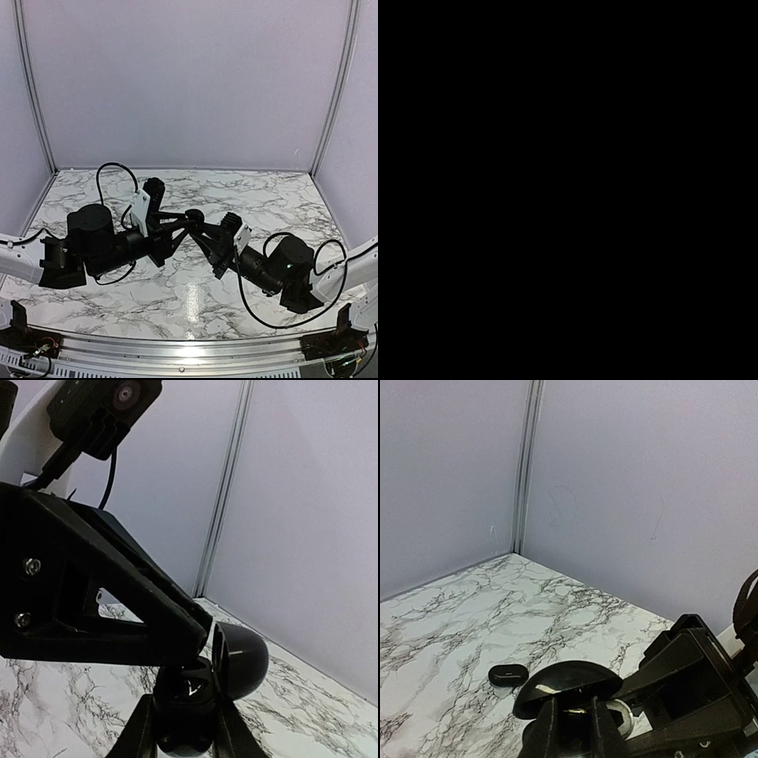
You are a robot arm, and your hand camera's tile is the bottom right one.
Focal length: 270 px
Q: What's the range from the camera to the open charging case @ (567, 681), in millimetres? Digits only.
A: 98
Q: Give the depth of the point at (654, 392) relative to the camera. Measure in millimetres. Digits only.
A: 545
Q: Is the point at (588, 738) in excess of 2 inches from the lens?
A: Yes.
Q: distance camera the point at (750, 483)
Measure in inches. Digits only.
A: 19.3
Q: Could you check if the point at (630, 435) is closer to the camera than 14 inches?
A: No.
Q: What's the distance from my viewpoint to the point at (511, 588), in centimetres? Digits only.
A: 67.6
